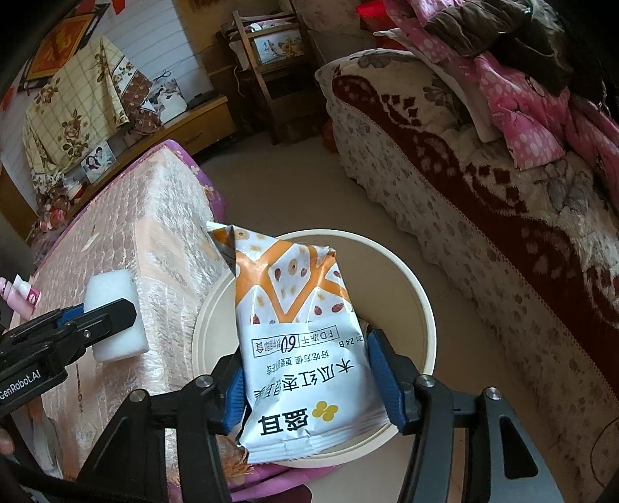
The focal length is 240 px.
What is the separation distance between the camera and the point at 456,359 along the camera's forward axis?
0.474 meters

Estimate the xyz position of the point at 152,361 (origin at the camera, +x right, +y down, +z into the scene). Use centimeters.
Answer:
(-13.7, 7.5, 16.2)

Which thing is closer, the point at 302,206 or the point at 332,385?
the point at 332,385

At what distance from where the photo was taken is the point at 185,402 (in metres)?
0.061

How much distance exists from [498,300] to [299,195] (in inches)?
31.73

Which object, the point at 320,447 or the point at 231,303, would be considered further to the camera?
the point at 231,303

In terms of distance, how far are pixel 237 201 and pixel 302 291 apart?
3.423ft

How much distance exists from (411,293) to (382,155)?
454 mm

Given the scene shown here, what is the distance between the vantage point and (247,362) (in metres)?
0.084

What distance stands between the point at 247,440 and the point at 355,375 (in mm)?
53

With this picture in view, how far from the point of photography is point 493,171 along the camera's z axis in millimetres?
265

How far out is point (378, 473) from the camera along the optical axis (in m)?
0.385

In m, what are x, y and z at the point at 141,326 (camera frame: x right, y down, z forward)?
(-0.116, 0.036, 0.131)

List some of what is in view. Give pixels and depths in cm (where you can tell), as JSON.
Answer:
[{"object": "foam block", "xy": [116, 340], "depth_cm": 11.3}, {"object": "small pink bottle", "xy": [23, 296]}]

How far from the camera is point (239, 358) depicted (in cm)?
8.8

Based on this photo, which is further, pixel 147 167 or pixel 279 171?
pixel 279 171

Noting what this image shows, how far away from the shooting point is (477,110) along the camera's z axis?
9.84 inches

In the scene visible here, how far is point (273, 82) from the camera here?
3.266 feet
